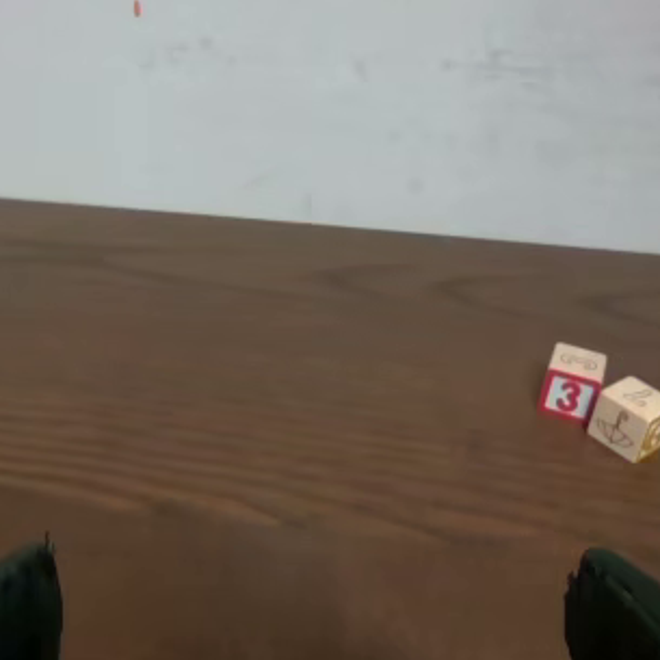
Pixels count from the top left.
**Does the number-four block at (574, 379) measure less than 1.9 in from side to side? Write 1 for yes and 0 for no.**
1

